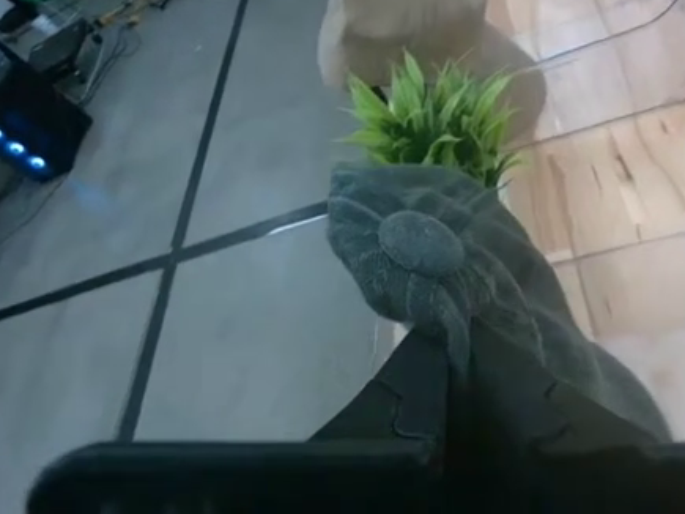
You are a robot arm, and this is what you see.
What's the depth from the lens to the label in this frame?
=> I don't see any label in this image.
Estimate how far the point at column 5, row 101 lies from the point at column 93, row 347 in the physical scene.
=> ~1.8 m
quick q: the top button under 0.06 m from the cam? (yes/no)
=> no
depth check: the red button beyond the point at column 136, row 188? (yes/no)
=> I can't spot any red button.
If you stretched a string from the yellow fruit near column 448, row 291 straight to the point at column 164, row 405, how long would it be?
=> I can't answer that: there isn't a yellow fruit in the photo.
